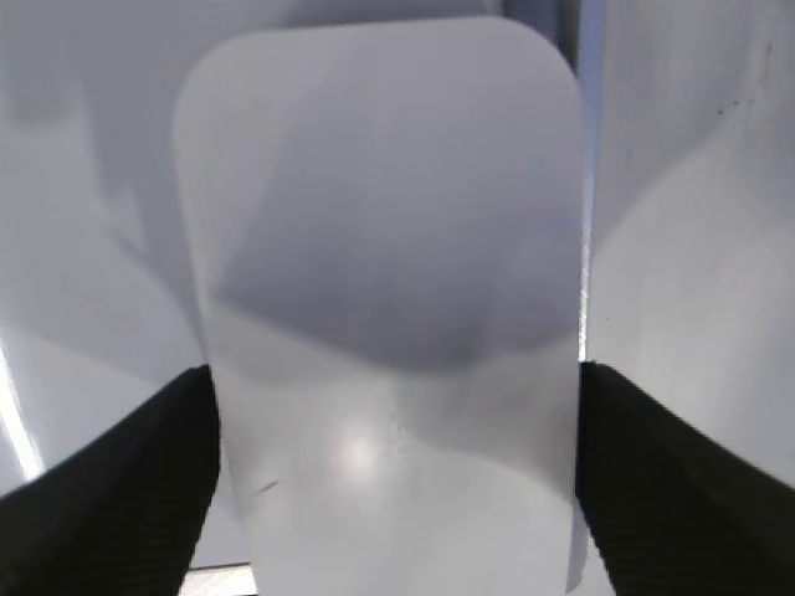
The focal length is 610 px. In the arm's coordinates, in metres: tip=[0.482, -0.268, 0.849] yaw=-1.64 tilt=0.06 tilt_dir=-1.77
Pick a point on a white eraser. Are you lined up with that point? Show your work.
White eraser: at (386, 299)
Spot straight below the gripper: (394, 403)
Error right in the picture: about -0.003 m
Error up in the picture: about 0.028 m
Picture right, in the arm's axes = (cos(yaw), sin(yaw)) = (cos(-1.64), sin(-1.64)) = (-0.069, -0.998)
Picture up, in the arm's axes = (-sin(yaw), cos(yaw)) = (0.998, -0.069)
Move = error right * picture right + error up * picture up = -0.003 * (-0.069, -0.998) + 0.028 * (0.998, -0.069) = (0.028, 0.001) m
Target = tip + move = (0.482, -0.268) + (0.028, 0.001) = (0.510, -0.267) m
Distance to move = sqrt(0.028^2 + 0.001^2) = 0.028 m
Lined up (within 0.02 m)? 0.028 >= 0.02, so no
